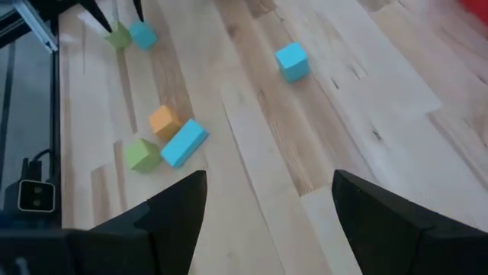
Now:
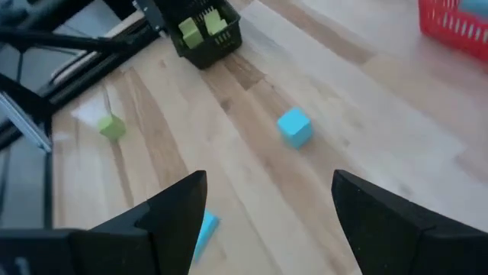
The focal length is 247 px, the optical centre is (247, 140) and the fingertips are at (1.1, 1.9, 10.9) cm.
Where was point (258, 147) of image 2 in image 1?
[255, 76]
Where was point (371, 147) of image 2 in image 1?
[358, 93]
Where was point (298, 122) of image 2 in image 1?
[295, 57]
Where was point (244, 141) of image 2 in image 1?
[243, 69]
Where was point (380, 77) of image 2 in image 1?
[386, 27]
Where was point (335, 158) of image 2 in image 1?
[322, 100]
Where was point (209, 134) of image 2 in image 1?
[211, 58]
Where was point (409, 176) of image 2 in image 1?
[384, 123]
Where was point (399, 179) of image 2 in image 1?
[374, 124]
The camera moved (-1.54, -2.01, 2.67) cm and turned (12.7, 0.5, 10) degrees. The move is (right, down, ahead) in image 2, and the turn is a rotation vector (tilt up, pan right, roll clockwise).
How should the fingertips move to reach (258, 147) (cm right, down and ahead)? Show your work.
Match in image 1: (255, 76)
Lens distortion: small
Without the rotation = (255, 76) rotated by (-12.7, -0.5, -10) degrees = (246, 132)
Disparity in y = 132 - 147 = -15 px
Pixels from centre = 132 - 140 = -8 px
Depth = (focal length × move down - pixels from centre × move ahead) / disparity = (247 × (-2.01) - (-8) × 2.67) / (-15) = (-496.47 - (-21.36)) / (-15) = -475.11 / (-15) = 31.7 cm
Right of the camera = (x - centre x) × depth / focal length = (258 - 247) × 31.7 / 247 = 1.4 cm
Down from the camera = (y - centre y) × depth / focal length = (147 - 140) × 31.7 / 247 = 0.9 cm
Offset = (right, down, depth) - fingertips = (1.4, 0.9, 31.7) - (1.1, 1.9, 10.9) = (0.3, -1.0, 20.8) cm
Between the fingers? no
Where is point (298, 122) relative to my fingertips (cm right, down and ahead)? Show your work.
Match in image 1: (295, 57)
Lens distortion: small
Without the rotation = (295, 57) rotated by (-12.7, -0.5, -10) degrees = (281, 108)
Disparity in x = 281 - 298 = -17 px
Pixels from centre = 281 - 247 = 34 px
Depth = (focal length × move right - pixels from centre × move ahead) / disparity = (247 × (-1.54) - 34 × 2.67) / (-17) = (-380.38 - 90.78) / (-17) = -471.16 / (-17) = 27.7 cm
Right of the camera = (x - centre x) × depth / focal length = (298 - 247) × 27.7 / 247 = 5.7 cm
Down from the camera = (y - centre y) × depth / focal length = (122 - 140) × 27.7 / 247 = -2.0 cm
Offset = (right, down, depth) - fingertips = (5.7, -2.0, 27.7) - (1.1, 1.9, 10.9) = (4.6, -3.9, 16.8) cm
Between the fingers? no
